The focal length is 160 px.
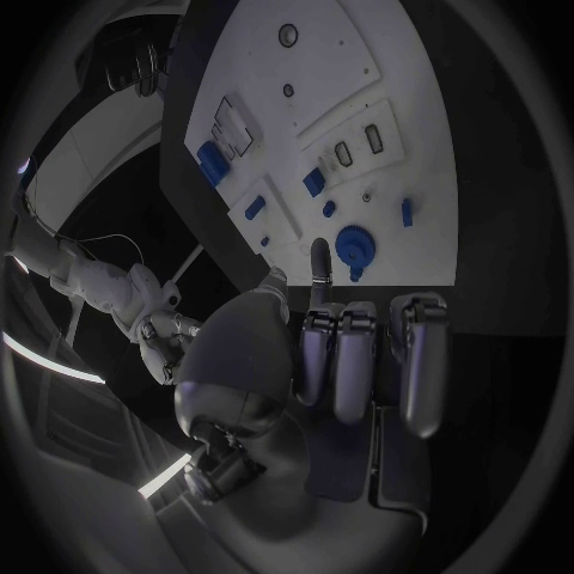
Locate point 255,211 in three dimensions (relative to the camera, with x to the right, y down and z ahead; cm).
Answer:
(-5.1, -9.2, 23.2)

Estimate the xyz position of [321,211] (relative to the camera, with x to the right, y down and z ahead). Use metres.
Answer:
(0.046, -0.089, 0.223)

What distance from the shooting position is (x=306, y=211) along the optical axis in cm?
23.5

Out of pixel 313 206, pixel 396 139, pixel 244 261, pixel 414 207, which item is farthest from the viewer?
pixel 244 261

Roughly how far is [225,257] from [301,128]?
386 mm

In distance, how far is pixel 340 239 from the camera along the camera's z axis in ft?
0.746

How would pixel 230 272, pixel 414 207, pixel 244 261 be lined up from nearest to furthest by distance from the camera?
pixel 414 207 < pixel 244 261 < pixel 230 272

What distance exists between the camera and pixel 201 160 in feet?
0.688

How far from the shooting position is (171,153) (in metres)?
0.279

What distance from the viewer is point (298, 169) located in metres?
0.194

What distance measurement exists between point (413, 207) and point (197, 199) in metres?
0.432

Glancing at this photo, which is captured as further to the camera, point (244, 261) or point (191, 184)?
point (244, 261)

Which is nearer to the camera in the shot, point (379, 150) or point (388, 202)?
point (379, 150)

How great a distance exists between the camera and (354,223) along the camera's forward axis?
20.9 centimetres

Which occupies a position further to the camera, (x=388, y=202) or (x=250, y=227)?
(x=250, y=227)

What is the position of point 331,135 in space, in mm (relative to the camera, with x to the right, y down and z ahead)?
(46, -131, 143)

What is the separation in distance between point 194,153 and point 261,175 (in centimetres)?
15.6

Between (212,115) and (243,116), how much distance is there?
7.5 centimetres

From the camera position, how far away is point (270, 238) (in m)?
0.292

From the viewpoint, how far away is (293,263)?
328 millimetres

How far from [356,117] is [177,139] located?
35.2cm

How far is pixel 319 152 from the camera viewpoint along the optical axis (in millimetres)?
162

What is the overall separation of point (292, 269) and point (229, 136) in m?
0.230
